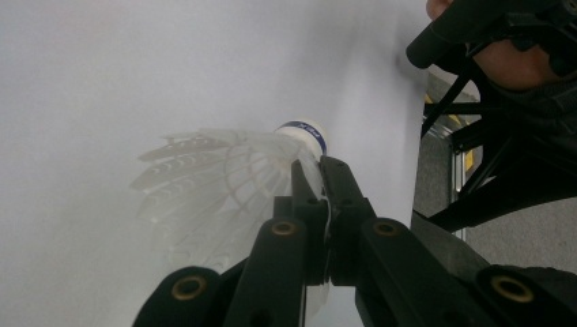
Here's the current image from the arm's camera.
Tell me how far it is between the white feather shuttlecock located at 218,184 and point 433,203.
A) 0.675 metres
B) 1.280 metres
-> B
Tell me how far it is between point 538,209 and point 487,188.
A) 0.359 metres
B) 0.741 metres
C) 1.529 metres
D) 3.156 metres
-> C
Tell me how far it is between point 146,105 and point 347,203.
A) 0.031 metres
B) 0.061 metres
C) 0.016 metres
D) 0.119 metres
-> D
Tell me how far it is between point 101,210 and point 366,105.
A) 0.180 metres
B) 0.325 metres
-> A
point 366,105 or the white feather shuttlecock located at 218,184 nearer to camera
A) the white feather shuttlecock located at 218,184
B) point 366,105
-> A
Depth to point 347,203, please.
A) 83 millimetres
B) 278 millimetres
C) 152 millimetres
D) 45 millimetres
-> A
